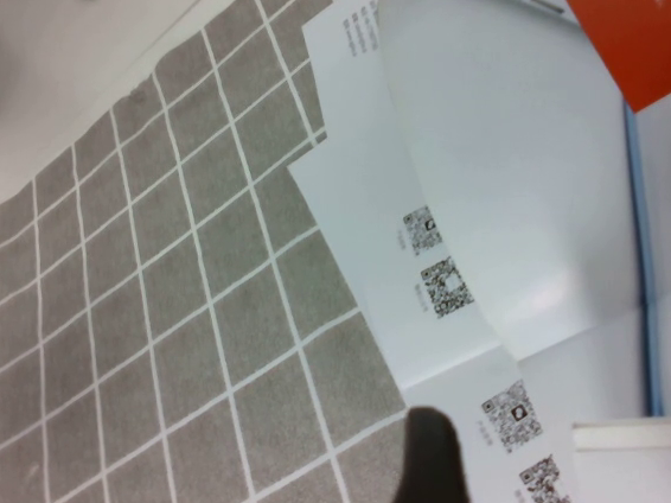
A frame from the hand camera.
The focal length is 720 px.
### How far away does the point at column 368, row 389 sit from the point where this was shot?
about 27 centimeters

### How far from the camera would you say the point at column 295, row 323 is?
about 30 centimeters

### camera to the point at column 107, row 142 distance pls
about 45 centimeters

### How far away from the viewer does the point at column 447, row 279 sit?
about 26 centimeters

